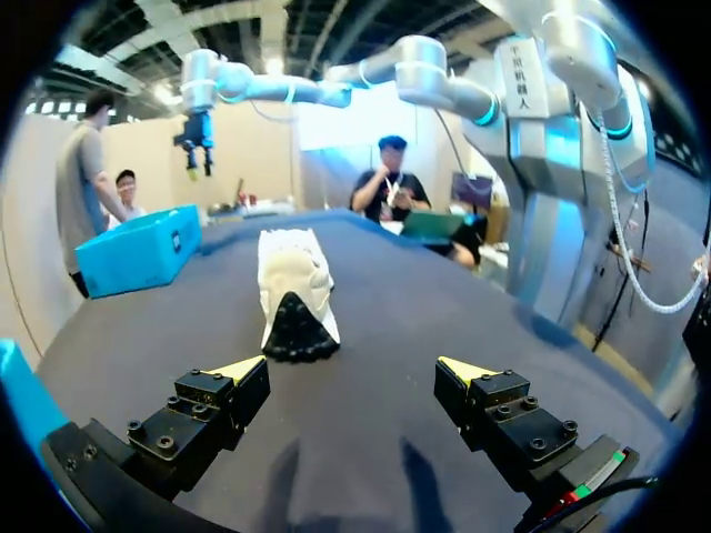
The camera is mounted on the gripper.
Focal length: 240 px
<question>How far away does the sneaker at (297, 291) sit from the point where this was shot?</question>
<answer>22.3cm.</answer>
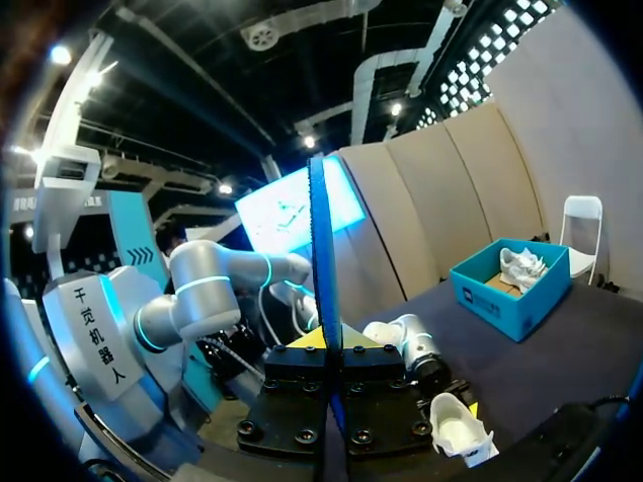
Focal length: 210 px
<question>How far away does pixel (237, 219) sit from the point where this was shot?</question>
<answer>238.1cm.</answer>
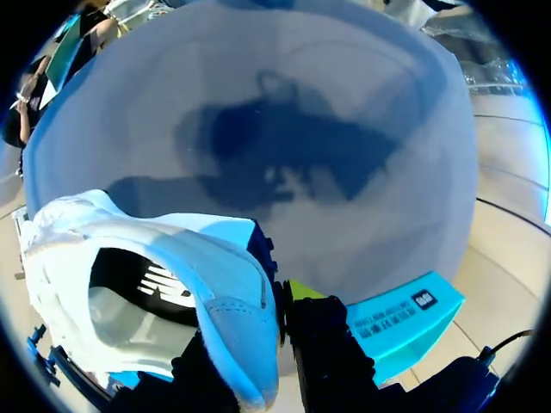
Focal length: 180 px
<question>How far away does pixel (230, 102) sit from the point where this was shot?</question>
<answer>20.7cm.</answer>
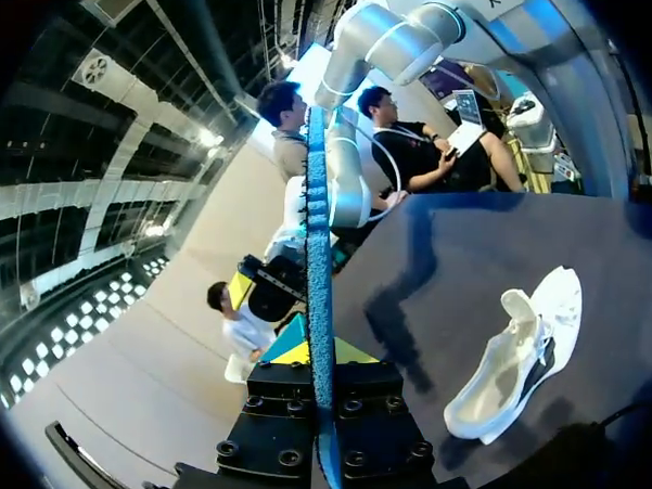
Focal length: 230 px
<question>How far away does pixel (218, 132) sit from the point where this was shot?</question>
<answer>496.1cm.</answer>
